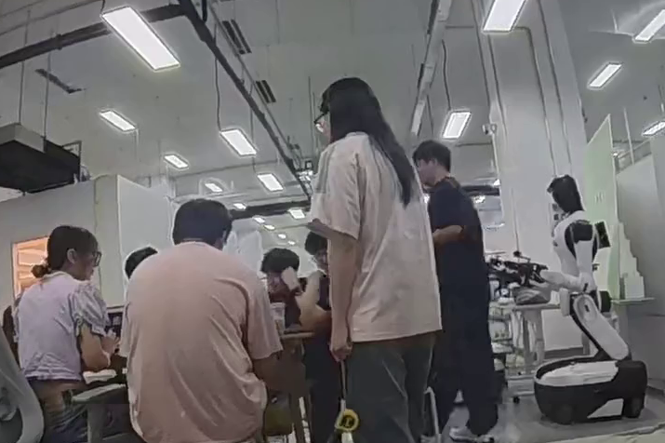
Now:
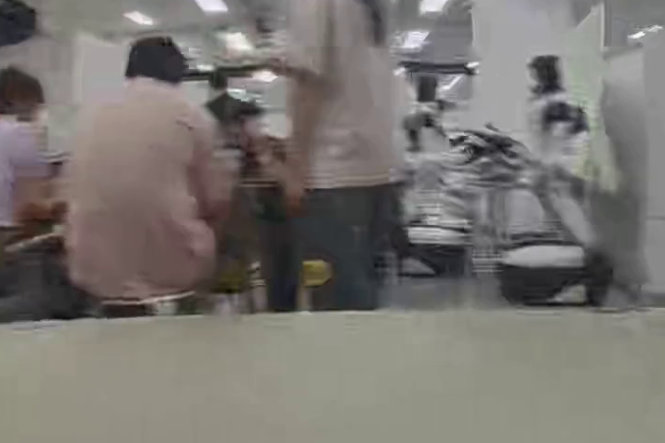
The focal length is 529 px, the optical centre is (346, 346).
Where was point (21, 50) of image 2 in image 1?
[67, 194]
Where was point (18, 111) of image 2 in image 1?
[74, 267]
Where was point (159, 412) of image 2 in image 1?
out of view
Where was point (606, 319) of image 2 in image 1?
[639, 440]
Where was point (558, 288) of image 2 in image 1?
[596, 405]
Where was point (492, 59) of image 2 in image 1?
[512, 179]
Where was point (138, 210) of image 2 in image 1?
[195, 367]
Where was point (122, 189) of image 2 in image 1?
[179, 346]
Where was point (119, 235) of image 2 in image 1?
[178, 391]
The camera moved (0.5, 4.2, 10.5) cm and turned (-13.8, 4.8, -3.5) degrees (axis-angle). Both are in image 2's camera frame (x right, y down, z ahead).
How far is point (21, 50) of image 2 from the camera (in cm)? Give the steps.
In image 1: (67, 194)
Lens distortion: too large to triangulate
Estimated depth ~ 523.0 cm
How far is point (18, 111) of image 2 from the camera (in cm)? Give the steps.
In image 1: (74, 267)
Lens distortion: too large to triangulate
Estimated depth ~ 149.5 cm
